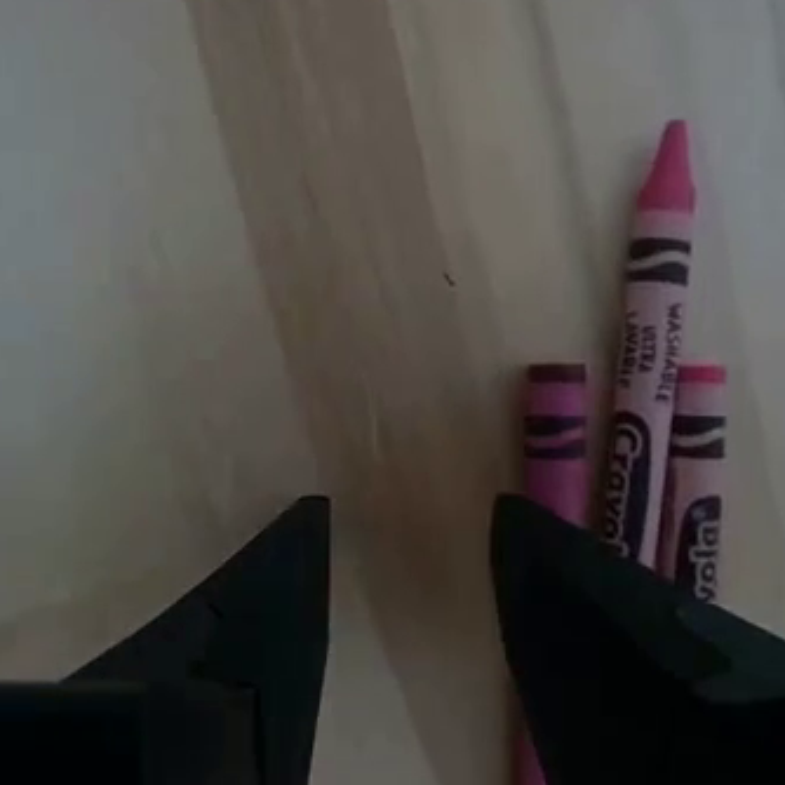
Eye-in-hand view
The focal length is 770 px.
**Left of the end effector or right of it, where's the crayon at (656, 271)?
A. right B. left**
A

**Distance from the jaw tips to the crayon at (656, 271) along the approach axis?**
1.8 centimetres

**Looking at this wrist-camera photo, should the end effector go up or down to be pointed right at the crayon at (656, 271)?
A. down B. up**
B

